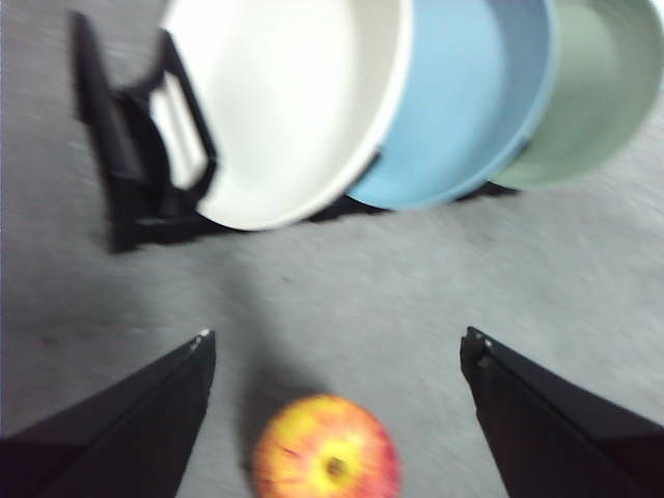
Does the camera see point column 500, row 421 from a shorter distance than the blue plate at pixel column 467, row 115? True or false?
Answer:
True.
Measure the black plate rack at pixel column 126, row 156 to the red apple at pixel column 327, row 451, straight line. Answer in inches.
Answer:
7.2
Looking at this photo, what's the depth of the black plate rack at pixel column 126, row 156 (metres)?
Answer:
0.251
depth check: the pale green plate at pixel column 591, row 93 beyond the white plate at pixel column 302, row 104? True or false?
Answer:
True.
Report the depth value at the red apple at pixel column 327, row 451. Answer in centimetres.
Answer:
22.9
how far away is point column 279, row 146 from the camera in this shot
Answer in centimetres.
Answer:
31.5
